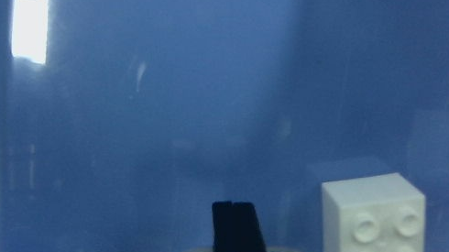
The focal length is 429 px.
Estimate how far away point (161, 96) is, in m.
0.165
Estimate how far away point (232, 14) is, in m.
0.158
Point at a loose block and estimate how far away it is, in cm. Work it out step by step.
Location: (373, 217)
Edges: (323, 225), (424, 225)
Size in pixels = 424 − 323 = 101 px
Physical size ≈ 3.8 cm
Depth = focal length × physical size / size in pixels = 429 × 3.8 / 101 = 16.1 cm
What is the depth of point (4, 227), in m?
0.176
